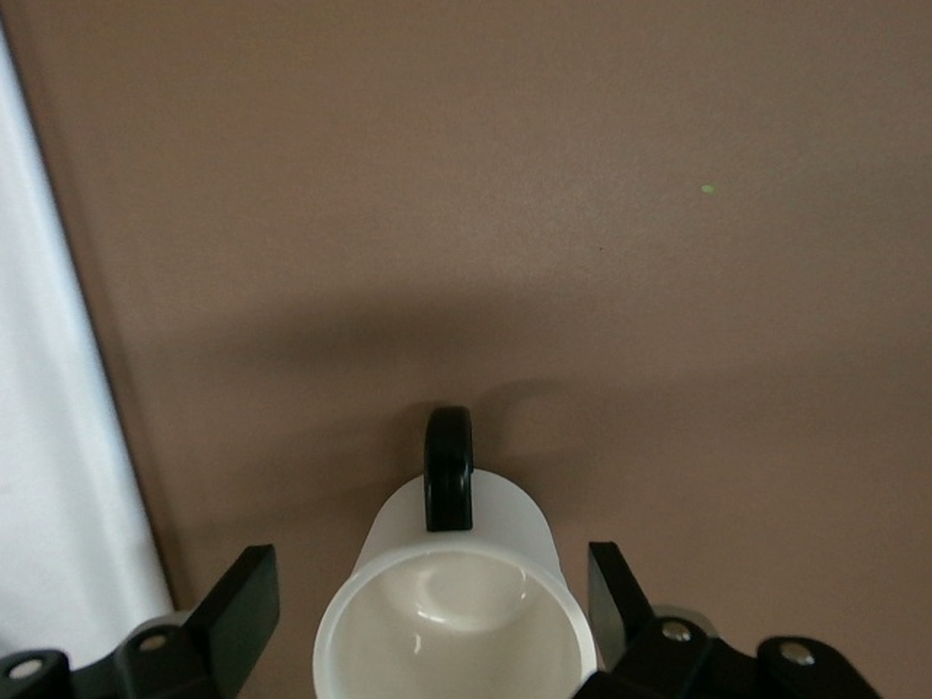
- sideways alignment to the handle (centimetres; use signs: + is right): 0.3
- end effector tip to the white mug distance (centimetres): 12.9
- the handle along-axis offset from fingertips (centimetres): 3.8
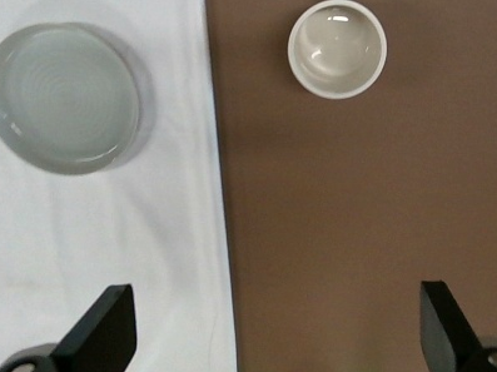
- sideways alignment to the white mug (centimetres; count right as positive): 4.7
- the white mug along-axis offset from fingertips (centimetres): 39.9
